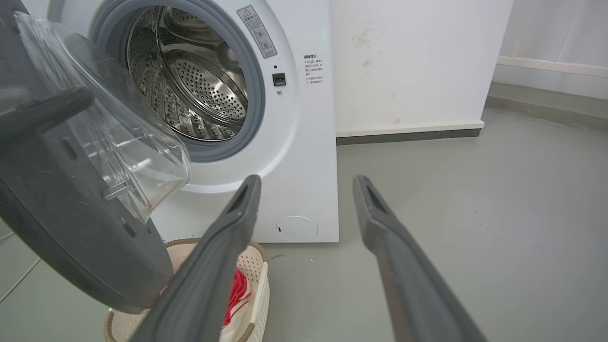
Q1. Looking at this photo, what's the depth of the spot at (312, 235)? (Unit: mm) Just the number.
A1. 659

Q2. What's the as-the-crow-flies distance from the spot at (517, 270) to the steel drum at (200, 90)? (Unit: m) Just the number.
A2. 1.083

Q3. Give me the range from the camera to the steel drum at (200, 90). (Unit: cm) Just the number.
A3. 84.1

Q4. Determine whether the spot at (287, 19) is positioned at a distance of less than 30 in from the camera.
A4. yep

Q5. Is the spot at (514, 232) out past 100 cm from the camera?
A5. nope

